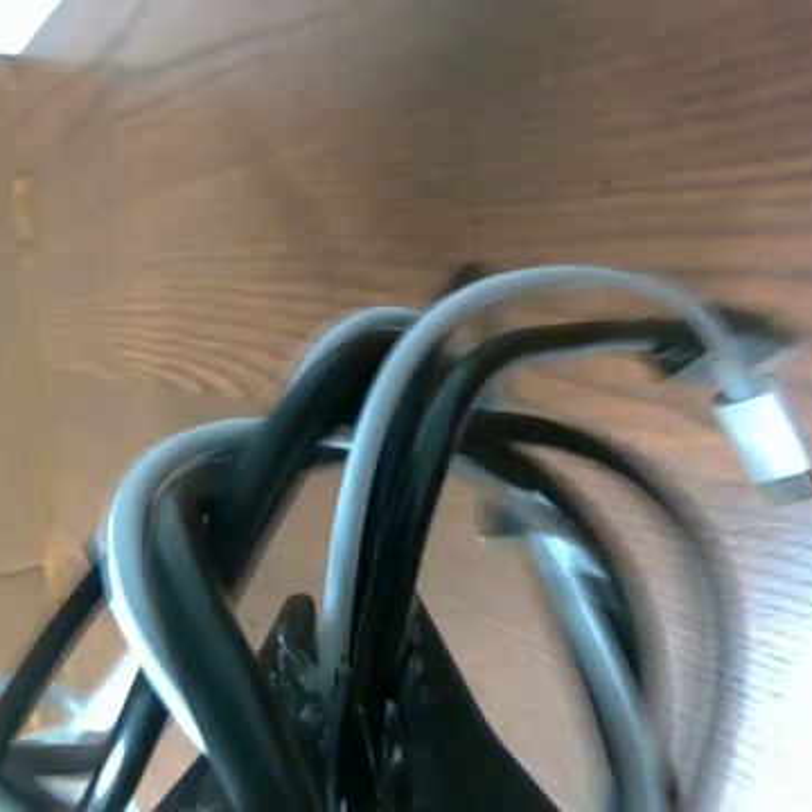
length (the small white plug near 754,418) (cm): 3.1
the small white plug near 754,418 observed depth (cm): 21.0
